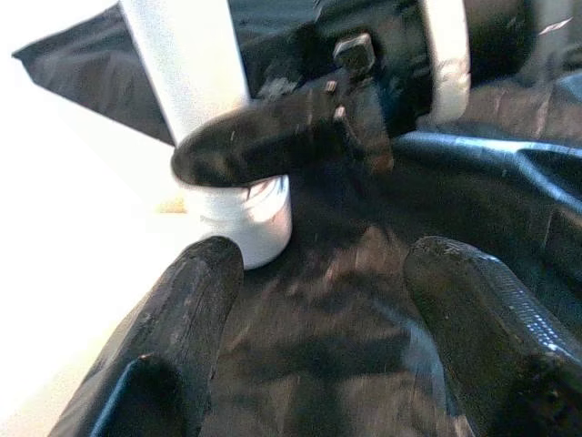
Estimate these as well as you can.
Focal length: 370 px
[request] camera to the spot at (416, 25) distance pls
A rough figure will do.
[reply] Approximately 11 centimeters.
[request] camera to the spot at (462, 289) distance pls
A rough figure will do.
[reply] Approximately 7 centimeters.
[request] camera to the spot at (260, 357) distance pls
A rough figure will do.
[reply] Approximately 16 centimeters.
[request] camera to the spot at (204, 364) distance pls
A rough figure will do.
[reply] Approximately 7 centimeters.
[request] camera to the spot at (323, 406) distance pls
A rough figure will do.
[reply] Approximately 15 centimeters.
